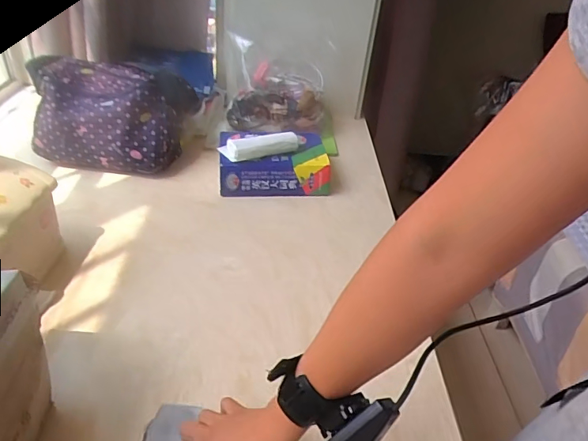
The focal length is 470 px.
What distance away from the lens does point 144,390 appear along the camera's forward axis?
0.54 meters

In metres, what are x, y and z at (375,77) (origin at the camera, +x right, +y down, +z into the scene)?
(0.235, -0.414, 1.356)

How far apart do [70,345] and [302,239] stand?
0.38 metres

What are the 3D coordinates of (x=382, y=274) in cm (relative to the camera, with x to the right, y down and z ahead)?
(6.0, 3.7, 31.7)

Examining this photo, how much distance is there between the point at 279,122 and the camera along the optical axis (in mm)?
1102

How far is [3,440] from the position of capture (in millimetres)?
397

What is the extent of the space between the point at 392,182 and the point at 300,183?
3.675 ft

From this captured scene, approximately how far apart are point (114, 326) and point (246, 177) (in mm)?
379

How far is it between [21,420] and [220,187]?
54.0 centimetres

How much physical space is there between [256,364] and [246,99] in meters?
0.69

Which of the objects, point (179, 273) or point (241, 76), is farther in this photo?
point (241, 76)

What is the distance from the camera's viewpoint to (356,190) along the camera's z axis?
3.113 ft

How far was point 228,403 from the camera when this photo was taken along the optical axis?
1.606 feet

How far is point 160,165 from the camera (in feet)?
3.02

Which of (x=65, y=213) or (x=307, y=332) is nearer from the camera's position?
(x=307, y=332)

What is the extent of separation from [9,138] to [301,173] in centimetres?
74.3

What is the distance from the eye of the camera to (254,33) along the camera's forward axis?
3.431ft

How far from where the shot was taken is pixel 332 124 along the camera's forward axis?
3.795 feet

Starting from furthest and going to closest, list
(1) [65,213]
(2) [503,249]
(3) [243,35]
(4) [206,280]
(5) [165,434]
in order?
(3) [243,35] > (1) [65,213] > (4) [206,280] > (5) [165,434] > (2) [503,249]

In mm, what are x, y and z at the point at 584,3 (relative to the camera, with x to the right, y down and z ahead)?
(123, -92, 198)

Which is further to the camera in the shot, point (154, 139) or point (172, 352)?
point (154, 139)

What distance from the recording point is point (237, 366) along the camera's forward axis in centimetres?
58.7

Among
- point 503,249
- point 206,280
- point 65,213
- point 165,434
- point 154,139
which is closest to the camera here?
point 503,249
